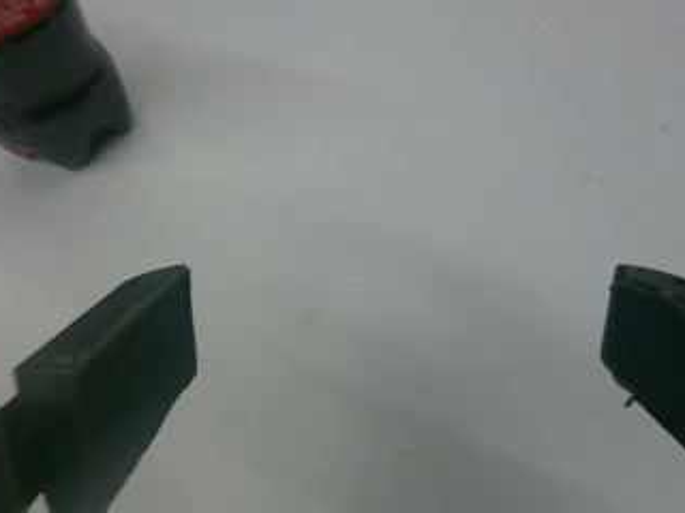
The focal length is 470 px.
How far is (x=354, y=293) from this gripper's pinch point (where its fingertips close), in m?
0.068

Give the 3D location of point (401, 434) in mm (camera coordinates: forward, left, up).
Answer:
(152, -19, -59)

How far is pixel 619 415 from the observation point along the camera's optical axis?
15.1 centimetres

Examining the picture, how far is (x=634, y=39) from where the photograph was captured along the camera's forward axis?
0.249m

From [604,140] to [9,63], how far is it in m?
0.246

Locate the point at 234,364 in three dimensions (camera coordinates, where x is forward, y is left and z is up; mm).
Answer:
(168, 39, -39)

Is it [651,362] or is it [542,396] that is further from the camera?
[542,396]

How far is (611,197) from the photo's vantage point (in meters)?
0.196

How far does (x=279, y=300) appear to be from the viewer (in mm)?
180

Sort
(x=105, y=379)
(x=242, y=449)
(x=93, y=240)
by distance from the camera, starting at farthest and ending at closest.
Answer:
1. (x=93, y=240)
2. (x=242, y=449)
3. (x=105, y=379)

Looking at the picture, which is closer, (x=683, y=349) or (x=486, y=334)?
(x=683, y=349)

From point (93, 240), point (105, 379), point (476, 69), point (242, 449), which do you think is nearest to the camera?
point (105, 379)

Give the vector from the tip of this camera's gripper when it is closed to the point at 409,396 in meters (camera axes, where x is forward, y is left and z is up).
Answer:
(0.046, -0.011, -0.042)

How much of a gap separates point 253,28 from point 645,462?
10.97 inches

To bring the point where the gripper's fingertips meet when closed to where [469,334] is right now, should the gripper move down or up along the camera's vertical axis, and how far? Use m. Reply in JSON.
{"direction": "down", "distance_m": 0.022}

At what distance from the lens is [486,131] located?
0.720 ft

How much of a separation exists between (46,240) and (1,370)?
57mm

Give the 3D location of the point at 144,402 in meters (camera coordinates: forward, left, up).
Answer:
(0.077, 0.033, -0.024)

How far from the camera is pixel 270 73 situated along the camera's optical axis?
25.0 cm

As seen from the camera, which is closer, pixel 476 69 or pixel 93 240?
pixel 93 240

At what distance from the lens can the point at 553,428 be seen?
5.93 inches

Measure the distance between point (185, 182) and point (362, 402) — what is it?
0.417 ft

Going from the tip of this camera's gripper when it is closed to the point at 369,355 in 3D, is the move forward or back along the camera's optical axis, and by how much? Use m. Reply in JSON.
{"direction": "forward", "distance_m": 0.055}

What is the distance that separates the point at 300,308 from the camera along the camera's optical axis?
0.177 m

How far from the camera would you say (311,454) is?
0.151 meters

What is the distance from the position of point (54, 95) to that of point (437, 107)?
168 millimetres
